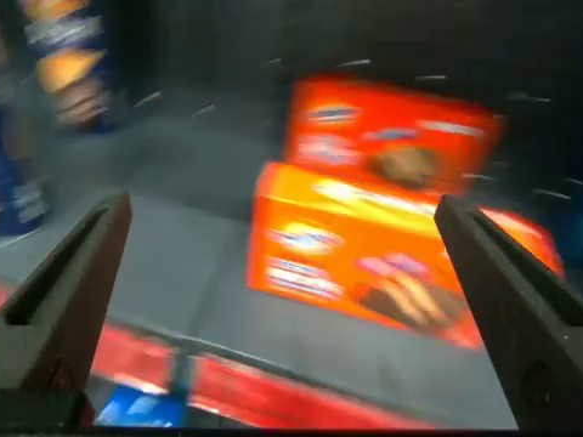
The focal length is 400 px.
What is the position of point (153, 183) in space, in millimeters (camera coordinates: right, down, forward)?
(-134, -34, 375)

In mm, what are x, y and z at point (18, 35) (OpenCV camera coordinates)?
(-359, -241, 489)

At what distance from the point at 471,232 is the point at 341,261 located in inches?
7.07

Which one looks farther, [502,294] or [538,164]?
[538,164]

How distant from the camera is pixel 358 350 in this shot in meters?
0.293

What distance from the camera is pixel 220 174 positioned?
1.308 ft

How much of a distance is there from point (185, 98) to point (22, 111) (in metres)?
0.187

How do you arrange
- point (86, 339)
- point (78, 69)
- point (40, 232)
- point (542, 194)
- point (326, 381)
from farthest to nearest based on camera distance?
point (542, 194), point (78, 69), point (40, 232), point (326, 381), point (86, 339)

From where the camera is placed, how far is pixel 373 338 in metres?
0.302

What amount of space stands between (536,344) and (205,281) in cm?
25.7

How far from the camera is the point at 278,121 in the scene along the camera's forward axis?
47.8cm

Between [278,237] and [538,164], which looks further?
[538,164]

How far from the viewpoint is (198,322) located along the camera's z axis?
0.284 meters

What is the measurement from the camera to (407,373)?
288 mm

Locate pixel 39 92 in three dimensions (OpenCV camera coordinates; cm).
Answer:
(-30.8, -15.4, 45.8)

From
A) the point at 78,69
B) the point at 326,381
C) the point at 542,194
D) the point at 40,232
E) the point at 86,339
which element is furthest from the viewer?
the point at 542,194

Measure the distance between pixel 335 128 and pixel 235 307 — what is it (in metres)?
0.211

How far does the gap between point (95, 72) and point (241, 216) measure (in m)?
0.217

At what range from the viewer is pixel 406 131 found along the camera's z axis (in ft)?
1.295

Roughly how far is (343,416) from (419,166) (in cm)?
25.1

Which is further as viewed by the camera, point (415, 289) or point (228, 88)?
point (228, 88)

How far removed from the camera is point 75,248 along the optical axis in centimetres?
9.2

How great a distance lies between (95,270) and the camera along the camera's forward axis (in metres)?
0.091
